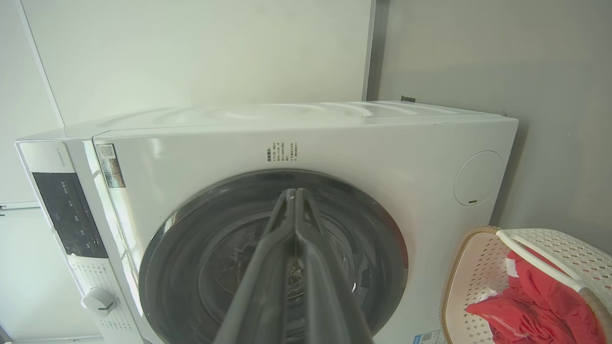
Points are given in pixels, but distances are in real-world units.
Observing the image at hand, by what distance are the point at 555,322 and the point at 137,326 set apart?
74.4 centimetres

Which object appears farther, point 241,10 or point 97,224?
point 241,10

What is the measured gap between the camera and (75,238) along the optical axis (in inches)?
16.23

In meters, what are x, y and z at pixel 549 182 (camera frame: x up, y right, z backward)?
(-0.018, 0.428, -0.405)

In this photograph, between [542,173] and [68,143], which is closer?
[68,143]

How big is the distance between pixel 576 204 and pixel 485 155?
15.3 cm

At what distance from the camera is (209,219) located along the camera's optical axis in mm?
391

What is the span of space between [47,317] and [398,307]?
4.682ft

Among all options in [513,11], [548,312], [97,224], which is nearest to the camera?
[548,312]

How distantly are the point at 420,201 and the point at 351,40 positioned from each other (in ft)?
2.254

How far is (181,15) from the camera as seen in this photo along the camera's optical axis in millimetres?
771

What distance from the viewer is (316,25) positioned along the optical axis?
857 mm

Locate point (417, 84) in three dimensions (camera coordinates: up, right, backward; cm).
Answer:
(27.7, 35.4, -77.8)

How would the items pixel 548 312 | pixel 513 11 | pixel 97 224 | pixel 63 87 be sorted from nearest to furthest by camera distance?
pixel 548 312 < pixel 97 224 < pixel 513 11 < pixel 63 87

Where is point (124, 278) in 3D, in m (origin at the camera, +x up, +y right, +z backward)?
(-0.203, -0.346, -0.437)

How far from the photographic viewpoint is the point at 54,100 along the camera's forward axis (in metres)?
0.769

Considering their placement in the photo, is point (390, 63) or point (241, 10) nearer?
point (241, 10)

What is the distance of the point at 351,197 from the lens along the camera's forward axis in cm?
40.3

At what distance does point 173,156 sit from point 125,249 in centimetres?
20.6

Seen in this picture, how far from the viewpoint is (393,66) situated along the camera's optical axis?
0.923 m

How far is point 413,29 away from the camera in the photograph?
31.66 inches

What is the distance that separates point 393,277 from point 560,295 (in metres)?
0.241

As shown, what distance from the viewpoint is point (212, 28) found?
2.627 ft
